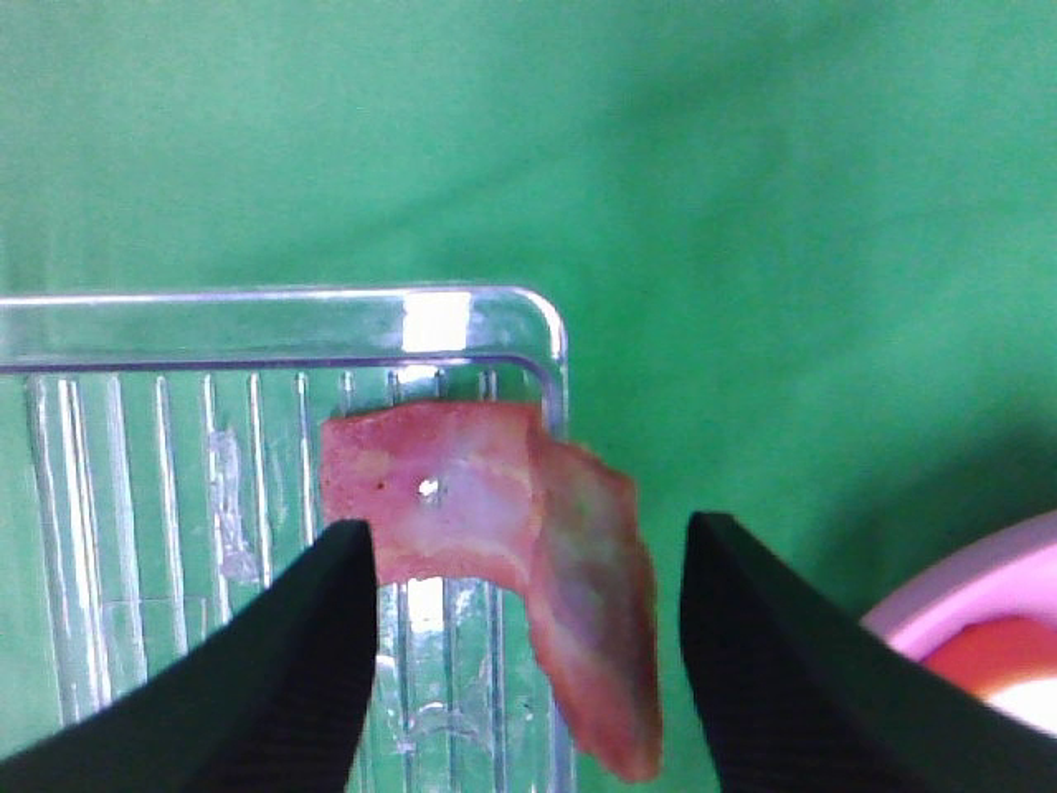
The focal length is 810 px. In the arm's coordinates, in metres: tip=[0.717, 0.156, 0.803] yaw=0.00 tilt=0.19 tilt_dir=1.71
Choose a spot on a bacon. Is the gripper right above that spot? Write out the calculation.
Bacon: pixel (464, 488)
Going straight down, the gripper lands at: (526, 457)
Offset right in the picture ≈ -0.014 m
Offset up in the picture ≈ -0.011 m
Picture right, in the arm's axes = (cos(yaw), sin(yaw)) = (cos(0.00), sin(0.00)) = (1.000, 0.000)
Picture up, in the arm's axes = (-sin(yaw), cos(yaw)) = (0.000, 1.000)
Move = offset right * picture right + offset up * picture up = -0.014 * (1.000, 0.000) + (-0.011) * (0.000, 1.000) = (-0.014, -0.011) m
Target = tip + move = (0.717, 0.156) + (-0.014, -0.011) = (0.703, 0.145) m
Length of the move = sqrt((-0.014)^2 + (-0.011)^2) = 0.018 m
Lined up (within 0.02 m)? 0.018 < 0.02, so yes
